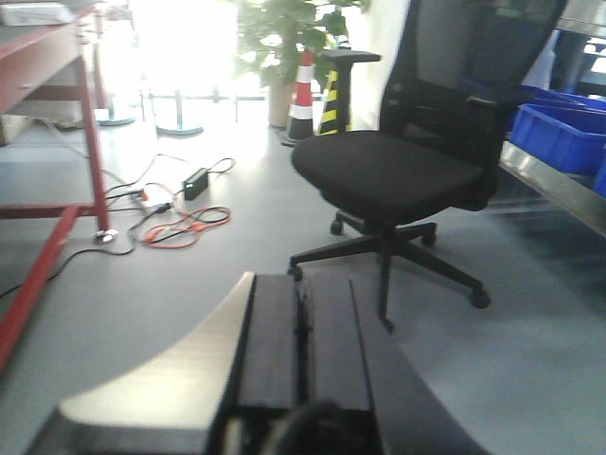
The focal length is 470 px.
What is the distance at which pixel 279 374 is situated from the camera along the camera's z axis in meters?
0.081

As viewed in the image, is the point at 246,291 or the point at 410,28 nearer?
the point at 246,291

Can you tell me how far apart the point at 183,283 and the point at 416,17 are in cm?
126.0

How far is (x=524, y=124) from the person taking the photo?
175.4cm

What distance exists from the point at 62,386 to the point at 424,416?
130.7 cm

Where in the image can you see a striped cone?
(305, 90)

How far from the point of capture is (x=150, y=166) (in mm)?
2492

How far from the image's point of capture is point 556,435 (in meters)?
1.088

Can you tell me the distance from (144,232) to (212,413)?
6.029 feet

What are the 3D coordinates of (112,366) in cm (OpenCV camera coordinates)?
(-46.5, 42.1, 124.7)

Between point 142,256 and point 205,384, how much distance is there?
169.1 cm

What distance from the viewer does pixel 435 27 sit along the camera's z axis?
1.637 meters

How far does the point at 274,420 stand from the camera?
0.241 ft

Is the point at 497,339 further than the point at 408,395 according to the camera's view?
Yes

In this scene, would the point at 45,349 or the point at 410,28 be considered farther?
the point at 410,28

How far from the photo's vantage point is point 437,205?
3.777 ft

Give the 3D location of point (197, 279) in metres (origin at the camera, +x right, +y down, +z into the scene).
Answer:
(-0.309, 0.245, 1.590)

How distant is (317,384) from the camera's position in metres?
0.079
